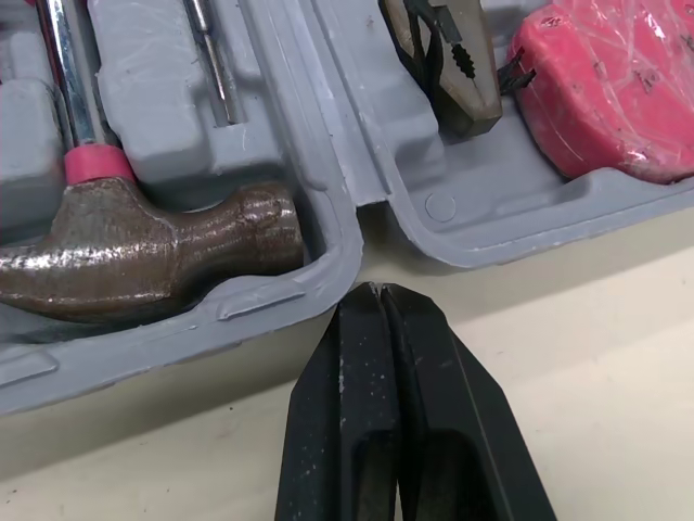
**Can you tell how far point (476, 97) is from the camera in meters?**
About 0.104 m

**Can you tell how far point (26, 398) is from the camera in meters?**
About 0.068 m

**Can you tell how far point (137, 73) is from the camera in meters?**
About 0.090 m

**Can you tell how far point (573, 34) is from the camera in meters?**
About 0.112 m

**Can you tell how far point (637, 496) is from the camera in meters?**
About 0.098 m

